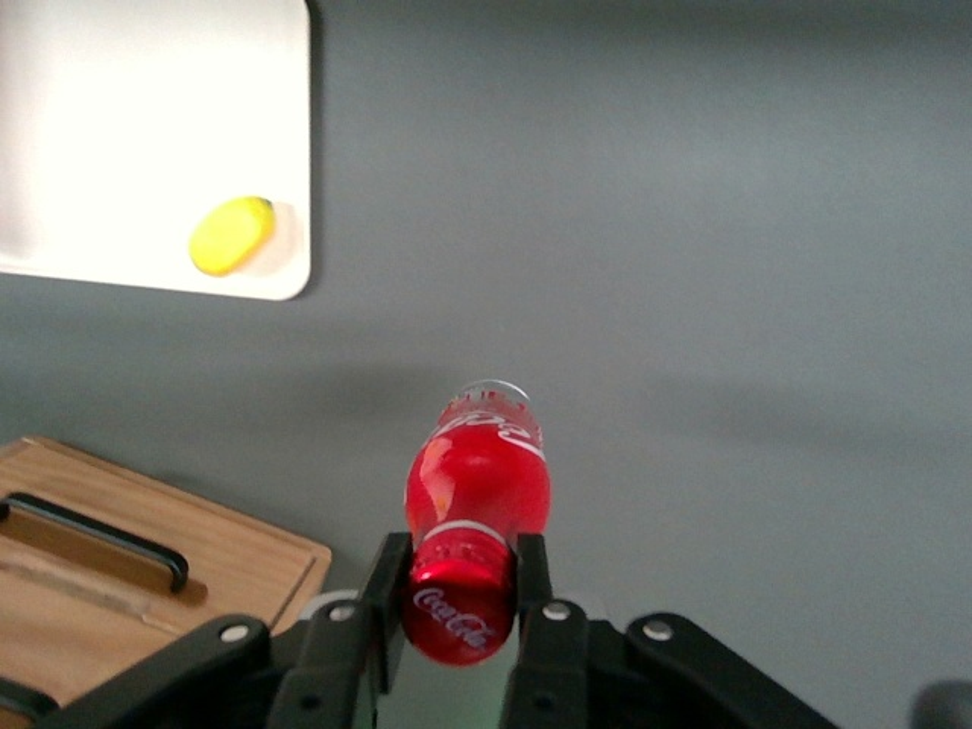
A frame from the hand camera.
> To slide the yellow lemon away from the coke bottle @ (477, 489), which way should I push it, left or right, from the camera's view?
left
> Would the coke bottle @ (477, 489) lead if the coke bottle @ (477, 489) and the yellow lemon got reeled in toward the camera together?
yes
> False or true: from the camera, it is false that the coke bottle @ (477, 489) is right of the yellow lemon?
false
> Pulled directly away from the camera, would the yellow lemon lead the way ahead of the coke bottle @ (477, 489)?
yes
